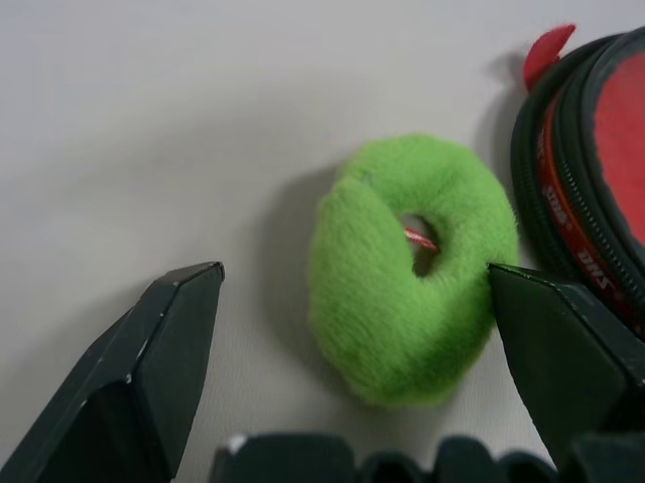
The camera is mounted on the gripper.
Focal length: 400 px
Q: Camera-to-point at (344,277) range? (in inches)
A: The camera is 3.6 inches from the point at (344,277).
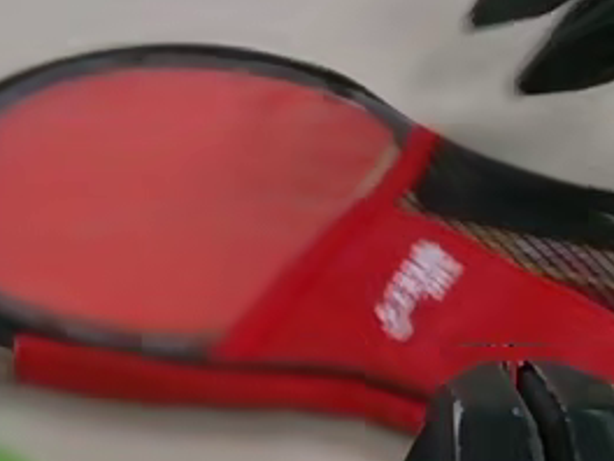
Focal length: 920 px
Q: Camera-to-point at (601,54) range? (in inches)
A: The camera is 10.5 inches from the point at (601,54).
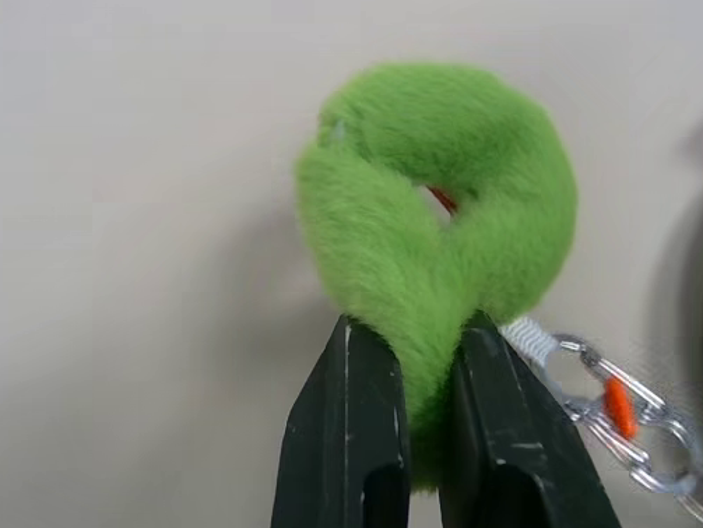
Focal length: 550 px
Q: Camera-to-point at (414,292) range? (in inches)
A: The camera is 3.1 inches from the point at (414,292).
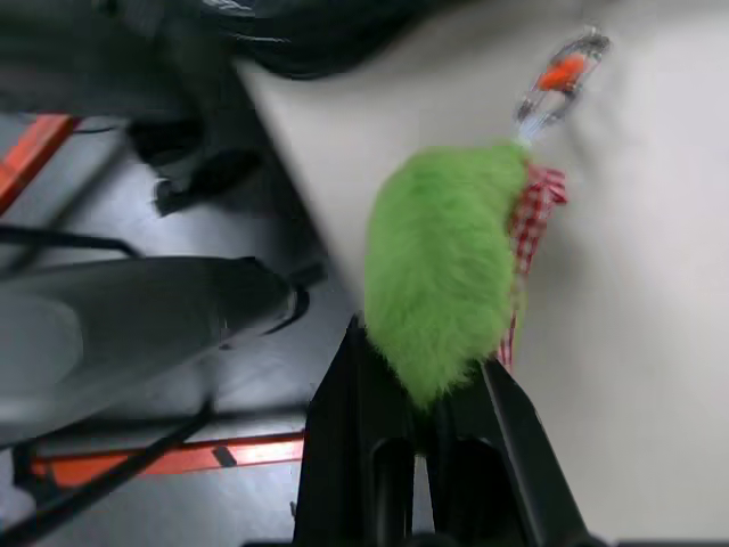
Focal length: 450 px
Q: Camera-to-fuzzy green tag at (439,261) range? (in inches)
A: The camera is 2.7 inches from the fuzzy green tag at (439,261).
